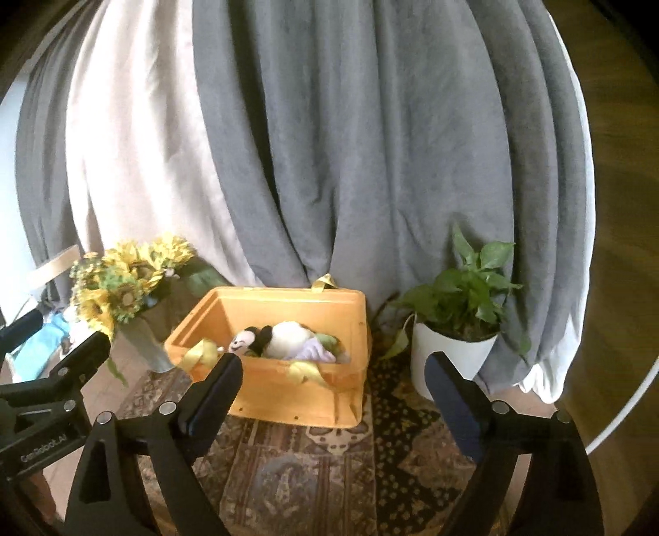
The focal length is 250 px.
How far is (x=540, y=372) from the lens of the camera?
34.9cm

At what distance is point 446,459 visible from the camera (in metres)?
0.280

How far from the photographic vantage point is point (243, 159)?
0.353m

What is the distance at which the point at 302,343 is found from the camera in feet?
1.312

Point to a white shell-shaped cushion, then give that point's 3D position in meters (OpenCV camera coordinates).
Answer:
[288, 336], at (-0.074, 0.088, 0.409)

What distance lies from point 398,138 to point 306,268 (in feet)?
0.965

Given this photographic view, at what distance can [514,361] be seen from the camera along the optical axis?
0.350m

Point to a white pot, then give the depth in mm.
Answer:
(453, 330), 325 mm

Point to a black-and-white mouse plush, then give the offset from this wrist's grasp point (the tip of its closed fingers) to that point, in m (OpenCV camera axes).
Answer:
(249, 340), offset (-0.143, 0.061, 0.277)

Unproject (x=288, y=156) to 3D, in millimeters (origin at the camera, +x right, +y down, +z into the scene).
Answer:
(-70, -199, 362)

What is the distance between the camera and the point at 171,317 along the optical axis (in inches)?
16.52

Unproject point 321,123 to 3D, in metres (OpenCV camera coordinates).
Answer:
(-0.020, -0.264, 0.363)

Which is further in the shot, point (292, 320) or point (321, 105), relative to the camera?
point (292, 320)

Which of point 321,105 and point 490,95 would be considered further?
point 321,105

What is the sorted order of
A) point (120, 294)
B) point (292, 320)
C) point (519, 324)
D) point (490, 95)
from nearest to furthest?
point (490, 95)
point (120, 294)
point (519, 324)
point (292, 320)

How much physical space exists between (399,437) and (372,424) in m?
0.050

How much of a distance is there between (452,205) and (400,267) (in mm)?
182

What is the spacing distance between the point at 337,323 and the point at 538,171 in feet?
1.359

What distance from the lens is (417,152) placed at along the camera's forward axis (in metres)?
0.365

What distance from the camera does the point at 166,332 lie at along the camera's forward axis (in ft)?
1.332
